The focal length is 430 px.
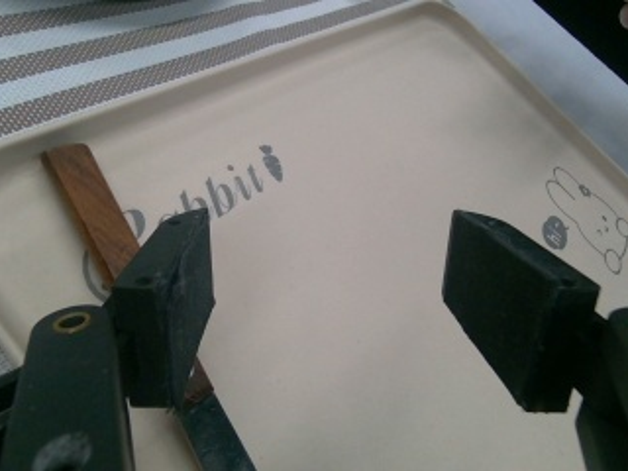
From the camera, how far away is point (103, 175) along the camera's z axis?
143 mm

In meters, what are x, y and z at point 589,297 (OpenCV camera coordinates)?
(0.045, 0.010, 0.072)

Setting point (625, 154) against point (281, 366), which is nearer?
point (281, 366)

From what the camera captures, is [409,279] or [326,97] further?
[326,97]

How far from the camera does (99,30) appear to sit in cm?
19.0

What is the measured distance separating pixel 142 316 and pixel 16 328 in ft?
0.249

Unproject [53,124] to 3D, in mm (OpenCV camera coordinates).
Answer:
(-90, -38, 141)

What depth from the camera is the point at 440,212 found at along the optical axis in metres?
0.234

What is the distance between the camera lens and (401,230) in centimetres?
21.2

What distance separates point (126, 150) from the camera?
0.163 m

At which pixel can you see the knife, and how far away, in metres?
(101, 210), 0.135 metres

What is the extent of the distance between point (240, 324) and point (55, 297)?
6.0 centimetres

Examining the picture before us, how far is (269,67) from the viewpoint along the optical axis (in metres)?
0.222

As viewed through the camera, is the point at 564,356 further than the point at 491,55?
No

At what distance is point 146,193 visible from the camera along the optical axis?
0.158m

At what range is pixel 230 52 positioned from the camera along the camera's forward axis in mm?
225

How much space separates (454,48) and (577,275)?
0.315 m

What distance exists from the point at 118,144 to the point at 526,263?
0.148 m
